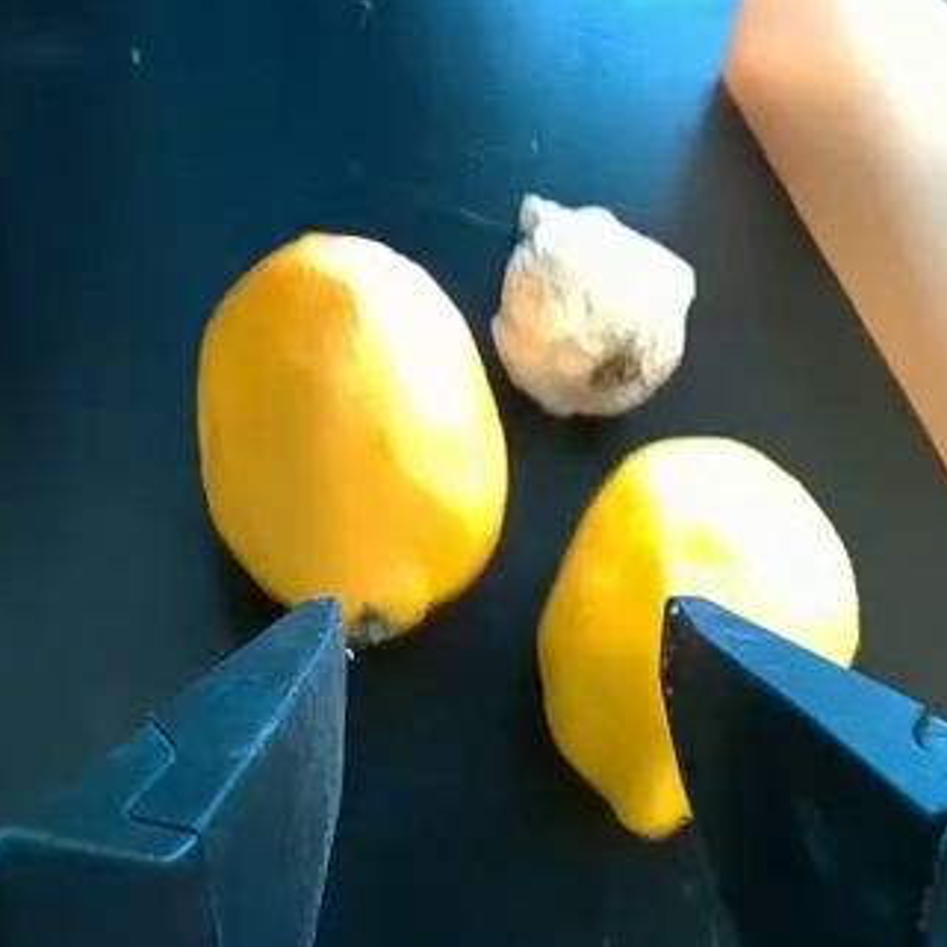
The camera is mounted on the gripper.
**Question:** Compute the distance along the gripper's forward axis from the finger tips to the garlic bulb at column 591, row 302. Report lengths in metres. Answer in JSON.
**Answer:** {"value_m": 0.091}

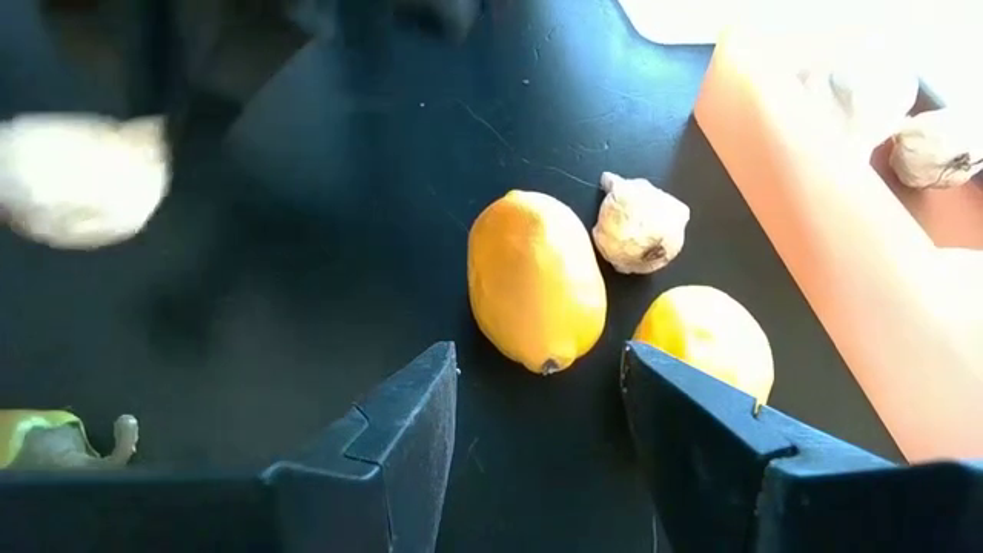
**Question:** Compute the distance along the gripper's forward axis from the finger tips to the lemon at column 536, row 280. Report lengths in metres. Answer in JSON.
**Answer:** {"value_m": 0.068}

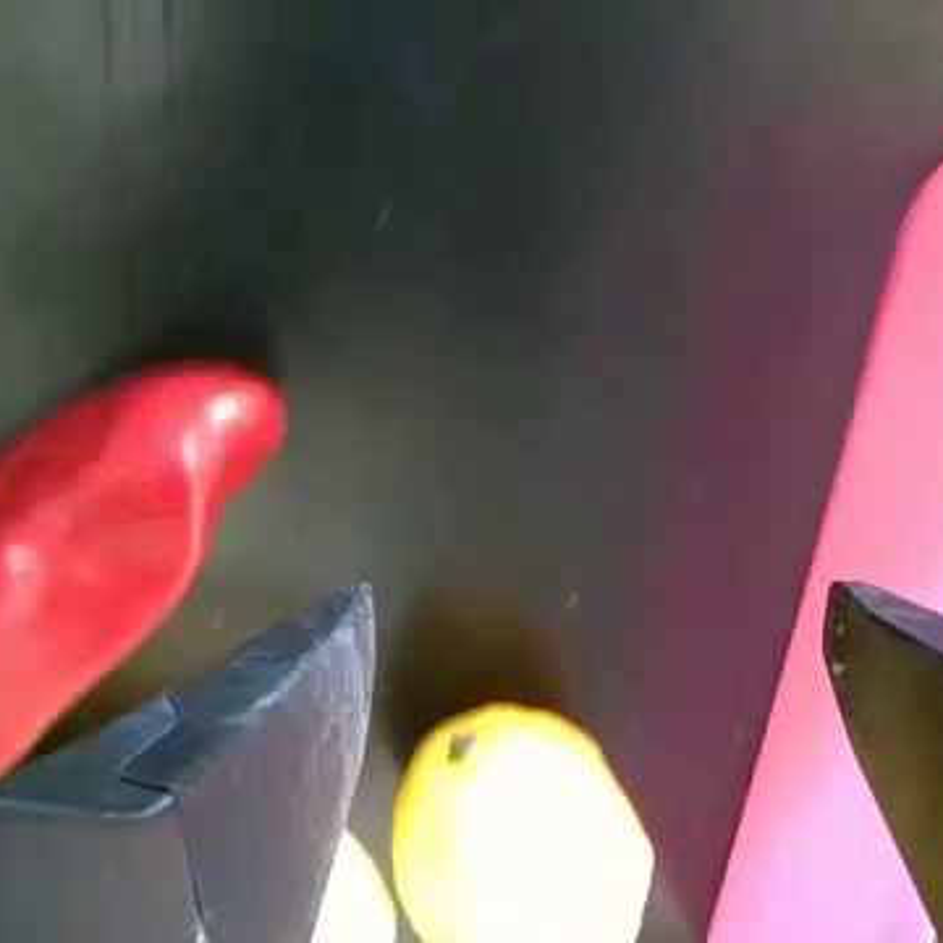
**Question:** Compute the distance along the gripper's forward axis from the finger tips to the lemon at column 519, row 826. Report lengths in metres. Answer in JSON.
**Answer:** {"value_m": 0.031}

